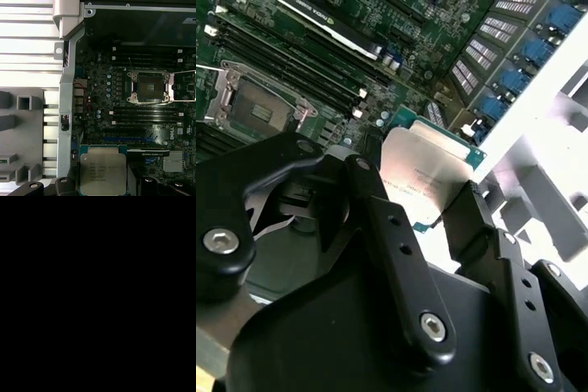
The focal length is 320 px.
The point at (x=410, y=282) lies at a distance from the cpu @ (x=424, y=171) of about 0.082 m.
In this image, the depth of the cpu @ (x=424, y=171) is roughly 0.147 m.
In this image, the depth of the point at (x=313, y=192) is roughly 0.112 m.
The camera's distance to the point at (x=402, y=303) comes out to 0.066 m.
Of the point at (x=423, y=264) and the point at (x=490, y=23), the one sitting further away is the point at (x=490, y=23).
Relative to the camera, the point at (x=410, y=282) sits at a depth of 0.071 m.
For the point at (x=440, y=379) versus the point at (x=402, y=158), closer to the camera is the point at (x=440, y=379).
